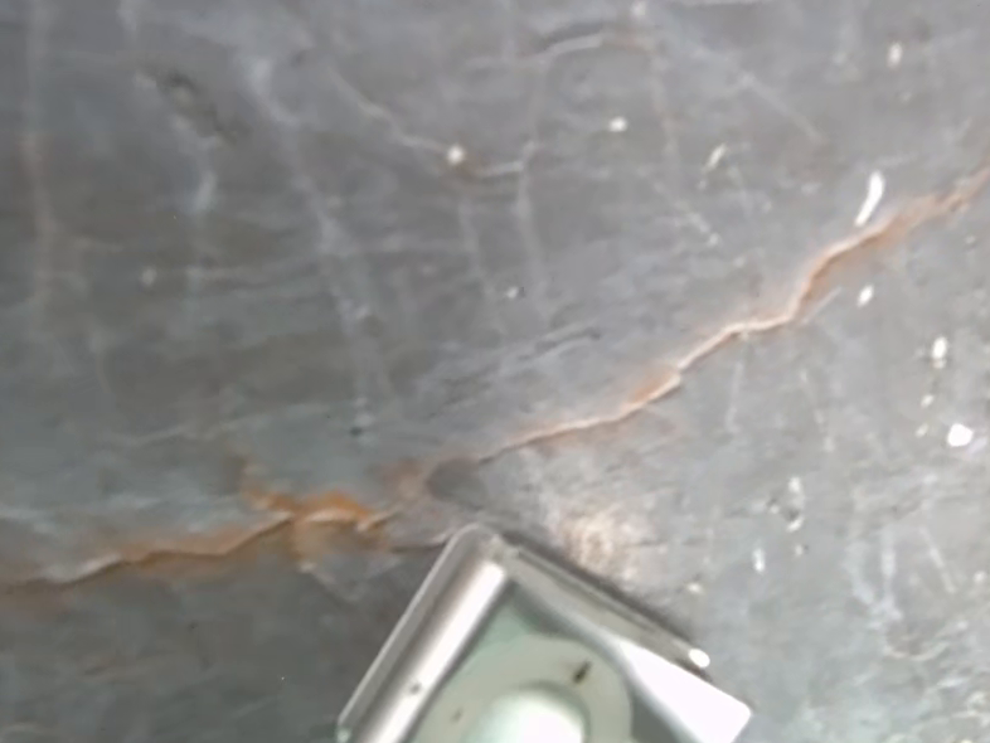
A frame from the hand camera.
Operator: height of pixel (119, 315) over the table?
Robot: Its height is 0.000 meters.
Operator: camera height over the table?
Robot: It's 0.079 meters up.
